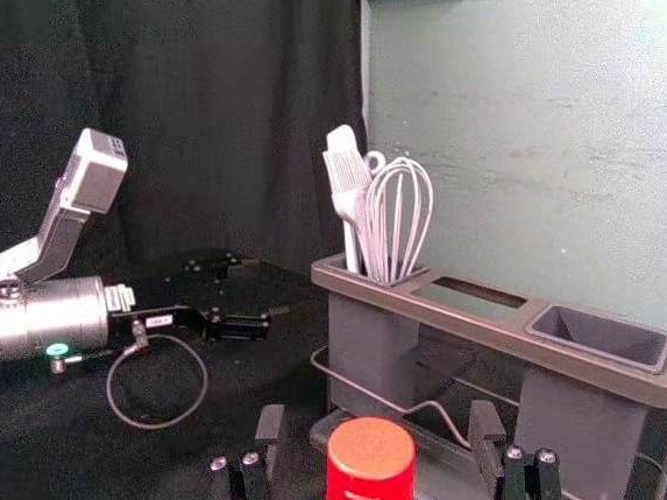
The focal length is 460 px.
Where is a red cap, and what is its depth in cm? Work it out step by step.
Position in the image: (370, 464)
Edge pixels: (326, 467), (414, 467)
Apparent size = 414 - 326 = 88 px
Real size ≈ 2.8 cm
Distance from the camera = focal length * real size / apparent size = 460 * 2.8 / 88 = 14.6 cm
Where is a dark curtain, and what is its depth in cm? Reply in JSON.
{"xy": [208, 108], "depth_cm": 81.9}
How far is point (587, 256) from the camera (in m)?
0.750
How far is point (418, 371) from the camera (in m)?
0.506
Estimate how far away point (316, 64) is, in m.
0.884
